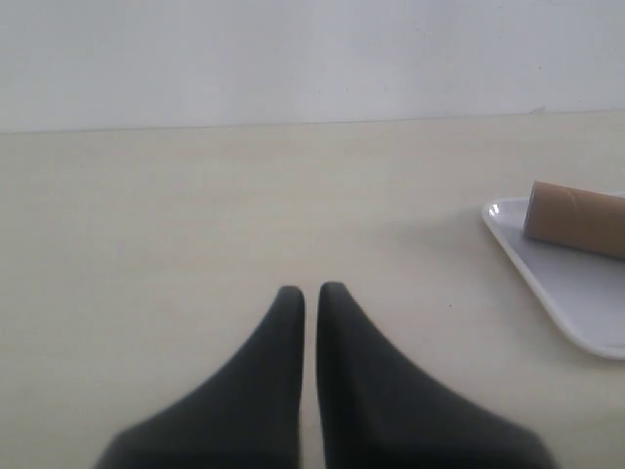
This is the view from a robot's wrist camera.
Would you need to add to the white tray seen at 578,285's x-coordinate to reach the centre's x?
no

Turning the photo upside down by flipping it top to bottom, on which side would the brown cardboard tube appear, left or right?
right

